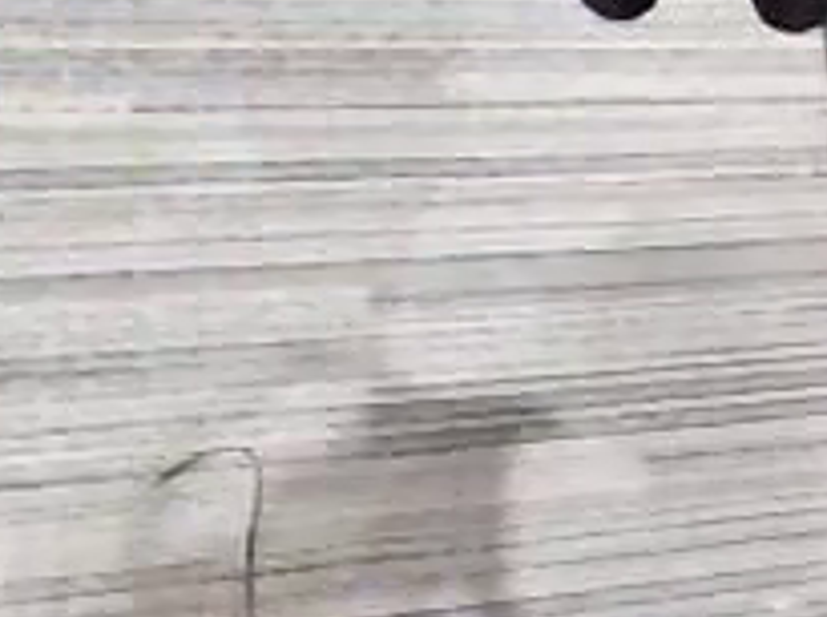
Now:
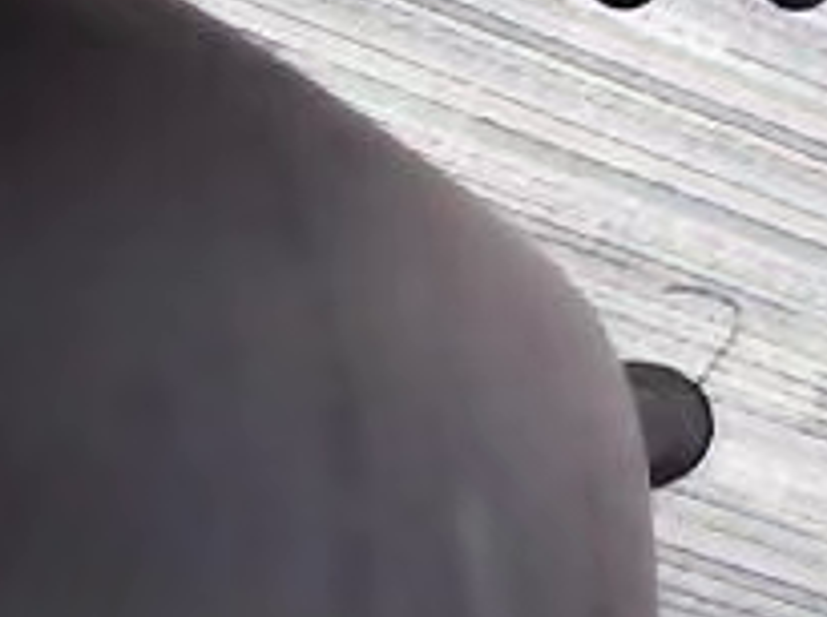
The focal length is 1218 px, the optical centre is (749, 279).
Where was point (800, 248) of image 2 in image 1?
[291, 278]
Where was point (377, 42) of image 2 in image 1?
out of view
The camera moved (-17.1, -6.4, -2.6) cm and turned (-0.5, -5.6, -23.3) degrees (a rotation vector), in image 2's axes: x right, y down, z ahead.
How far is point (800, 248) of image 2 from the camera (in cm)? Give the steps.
Match in image 1: (291, 278)
Lens distortion: small
Corrected for the turn = (291, 278) rotated by (0.5, 5.6, 23.3) degrees = (457, 116)
Shift in x = 457 - 800 = -343 px
Pixels from centre = 457 - 749 = -292 px
Depth = (focal length * move right - pixels from centre * move ahead) / shift = (1218 * (-17.1) - (-292) * (-2.6)) / (-343) = (-20827.8 - 759.2) / (-343) = -21587 / (-343) = 62.9 cm
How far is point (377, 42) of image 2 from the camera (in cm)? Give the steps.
Match in image 1: out of view, so can't triangulate
Estimated depth ~ 59.9 cm
